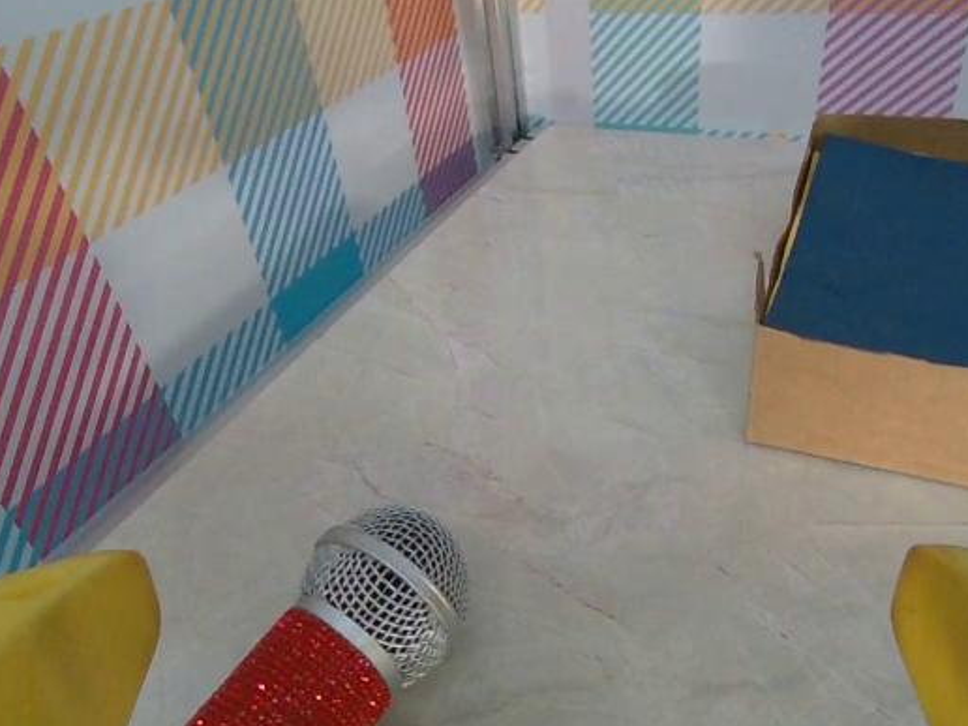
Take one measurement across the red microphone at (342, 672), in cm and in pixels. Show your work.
Actual size: about 3.7 cm
Opposite edges: (276, 623), (388, 706)
Size in the image = sqrt((388 - 276)^2 + (706 - 623)^2) = 139 px
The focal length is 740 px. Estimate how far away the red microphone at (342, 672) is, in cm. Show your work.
Depth = focal length * actual size / size in the image = 740 * 3.7 / 139 = 19.7 cm
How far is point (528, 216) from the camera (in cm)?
47.0
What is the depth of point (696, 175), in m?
0.492
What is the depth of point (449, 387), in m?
0.338
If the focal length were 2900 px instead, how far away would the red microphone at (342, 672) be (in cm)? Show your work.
Depth = focal length * actual size / size in the image = 2900 * 3.7 / 139 = 77.2 cm
